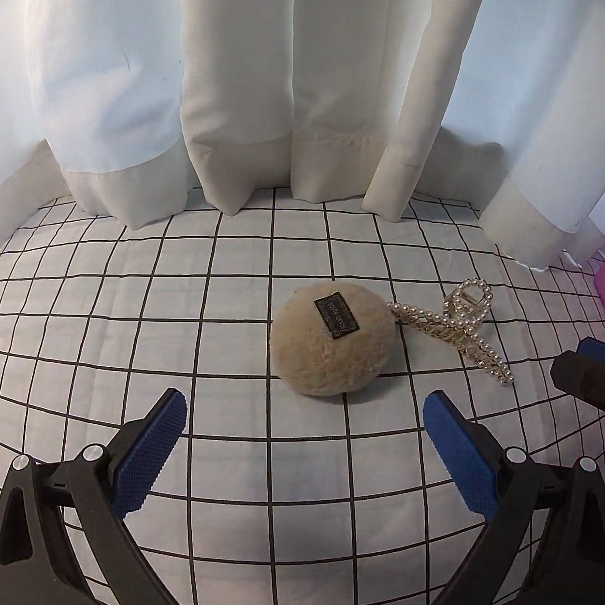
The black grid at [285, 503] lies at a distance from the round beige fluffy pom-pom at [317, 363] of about 8.4 cm.
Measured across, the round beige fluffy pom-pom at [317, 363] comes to 6.9 cm.
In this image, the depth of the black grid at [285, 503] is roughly 14.2 cm.
